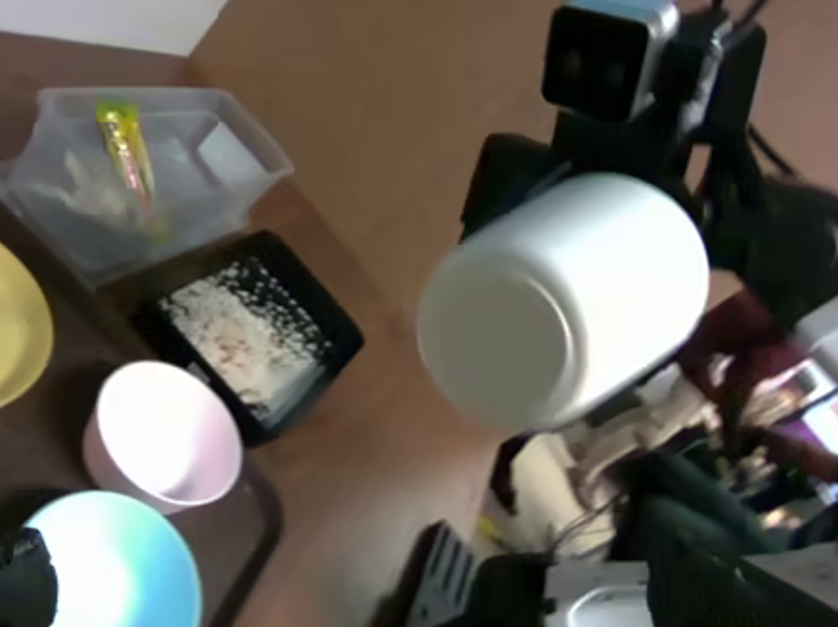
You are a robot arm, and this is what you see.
### How far should the end effector advance along its axis to be level with the white bowl near column 559, row 297? Round it. Spell it out.
Eight centimetres

### hmm, the white bowl near column 559, row 297... left of my hand or right?
Right

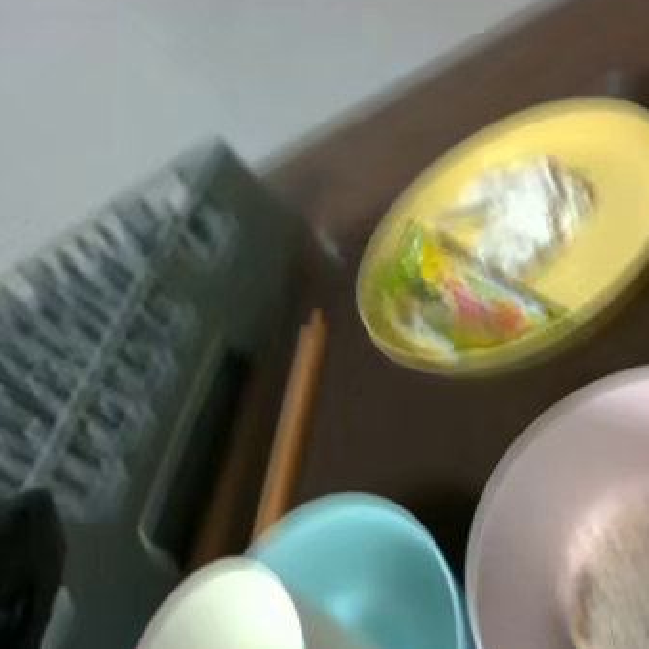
### How far should the end effector advance along its axis to be level with the small white cup near column 230, row 613? Round it. Spell it out.
Seven centimetres

### hmm, the small white cup near column 230, row 613... left of my hand or right?
Left

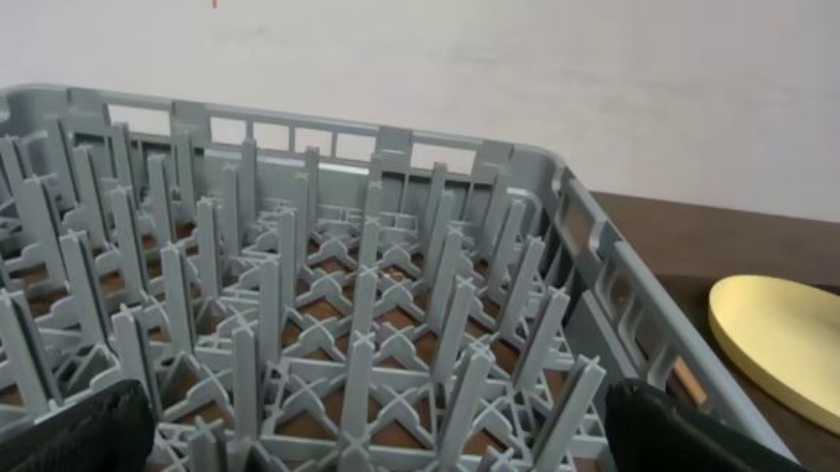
### How far should the end effector advance along its axis to be level with the grey dish rack near column 340, row 267? Round it. Spell it out.
Twenty-eight centimetres

### hmm, the grey dish rack near column 340, row 267... left of my hand or right?
Left

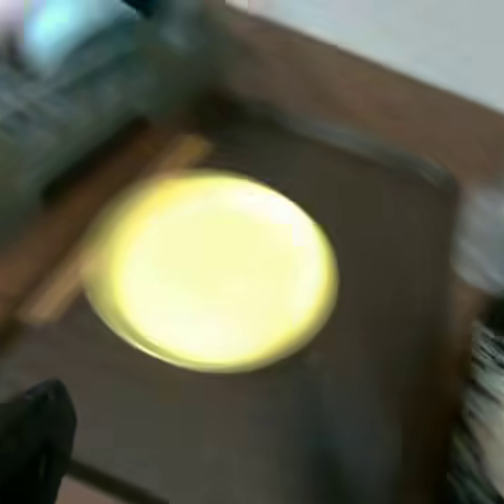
### How far should the end effector advance along its axis to be level with the plate near column 212, row 266? Round it. Spell it out.
Twenty-seven centimetres

### hmm, the plate near column 212, row 266... left of my hand or right?
Left

